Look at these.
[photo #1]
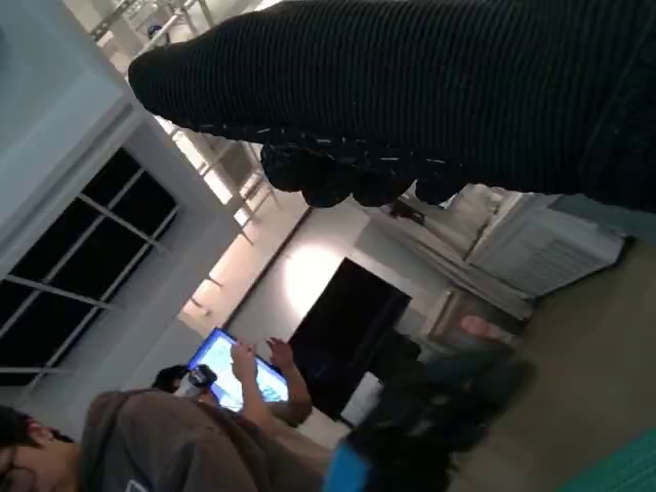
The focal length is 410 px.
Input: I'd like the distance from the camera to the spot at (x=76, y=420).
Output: 168 centimeters
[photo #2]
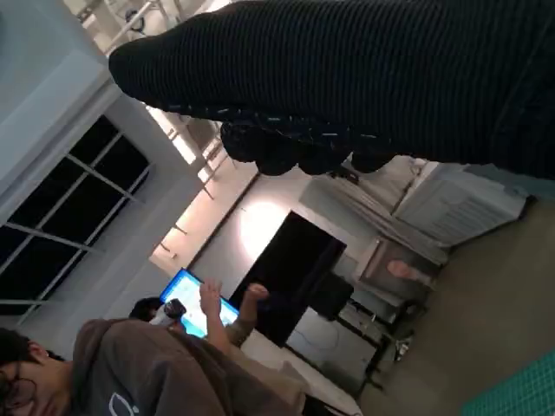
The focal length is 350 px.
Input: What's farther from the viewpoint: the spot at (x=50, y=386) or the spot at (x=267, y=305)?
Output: The spot at (x=267, y=305)
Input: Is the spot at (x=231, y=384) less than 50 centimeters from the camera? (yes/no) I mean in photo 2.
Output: No
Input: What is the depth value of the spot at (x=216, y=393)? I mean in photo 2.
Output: 62 centimeters
